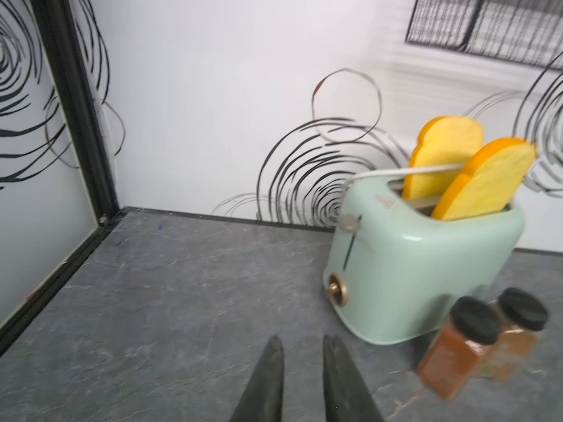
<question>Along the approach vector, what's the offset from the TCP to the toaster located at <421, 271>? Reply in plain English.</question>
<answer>The approach-axis offset between the TCP and the toaster located at <421, 271> is 0.144 metres.</answer>
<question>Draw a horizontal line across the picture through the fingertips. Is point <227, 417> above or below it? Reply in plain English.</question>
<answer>Point <227, 417> appears below the fingertips in the picture.</answer>
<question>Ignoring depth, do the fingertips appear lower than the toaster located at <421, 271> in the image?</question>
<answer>Yes.</answer>
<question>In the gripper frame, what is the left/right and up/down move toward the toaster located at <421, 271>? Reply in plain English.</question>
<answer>The in-plane displacement from the gripper axis to the toaster located at <421, 271> amounts to 0.117 metres right and 0.099 metres down.</answer>
